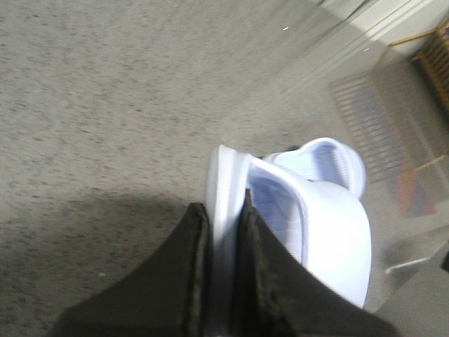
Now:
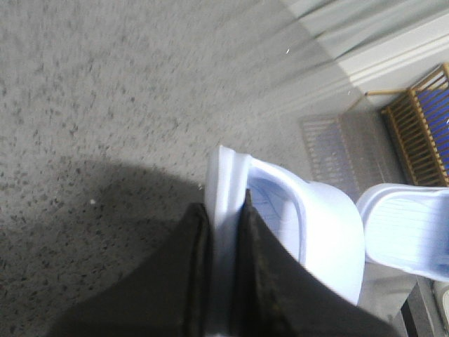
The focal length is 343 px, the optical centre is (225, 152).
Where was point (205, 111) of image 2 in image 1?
[207, 104]
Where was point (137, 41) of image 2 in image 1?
[141, 63]
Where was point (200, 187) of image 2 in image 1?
hidden
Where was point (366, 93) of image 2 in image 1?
[390, 45]
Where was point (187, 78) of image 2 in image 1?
[187, 81]
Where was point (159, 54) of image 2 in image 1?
[161, 68]
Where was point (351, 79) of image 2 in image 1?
[370, 34]
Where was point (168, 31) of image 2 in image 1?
[165, 48]
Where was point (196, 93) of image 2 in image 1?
[197, 91]
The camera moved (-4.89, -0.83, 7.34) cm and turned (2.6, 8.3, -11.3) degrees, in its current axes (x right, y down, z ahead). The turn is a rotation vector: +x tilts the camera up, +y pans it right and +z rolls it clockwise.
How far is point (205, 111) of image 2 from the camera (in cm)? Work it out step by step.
In image 1: (207, 104)
Lens distortion: small
Corrected for the turn = (207, 104) rotated by (-2.6, -8.3, 11.3) degrees = (165, 112)
Disparity in x = 165 - 205 = -40 px
Pixels from centre = 165 - 225 = -60 px
Depth = (focal length × move right - pixels from centre × move ahead) / disparity = (343 × (-4.89) - (-60) × 7.34) / (-40) = (-1677.27 - (-440.4)) / (-40) = -1236.87 / (-40) = 30.9 cm
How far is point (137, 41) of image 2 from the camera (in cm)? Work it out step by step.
In image 1: (141, 63)
Lens distortion: small
Corrected for the turn = (141, 63) rotated by (-2.6, -8.3, 11.3) degrees = (106, 56)
Disparity in x = 106 - 137 = -31 px
Pixels from centre = 106 - 225 = -119 px
Depth = (focal length × move right - pixels from centre × move ahead) / disparity = (343 × (-4.89) - (-119) × 7.34) / (-31) = (-1677.27 - (-873.46)) / (-31) = -803.81 / (-31) = 25.9 cm
